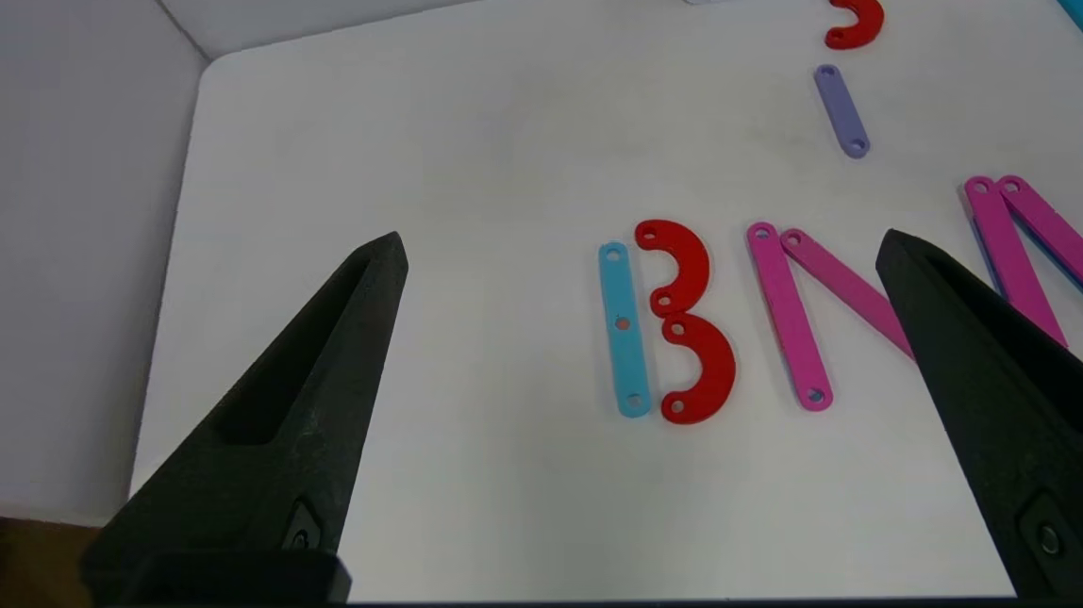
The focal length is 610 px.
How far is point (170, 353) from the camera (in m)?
0.425
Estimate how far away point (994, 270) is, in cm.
37.8
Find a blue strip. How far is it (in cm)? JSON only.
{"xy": [630, 386], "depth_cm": 36.5}
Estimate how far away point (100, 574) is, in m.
0.060
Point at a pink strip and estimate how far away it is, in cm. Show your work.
Location: (794, 334)
Edge pixels: (756, 222), (820, 410)
Apparent size = √((820 - 756)² + (410 - 222)²) = 199 px
True size ≈ 12.8 cm
Depth = focal length · true size / apparent size = 610 · 12.8 / 199 = 39.2 cm
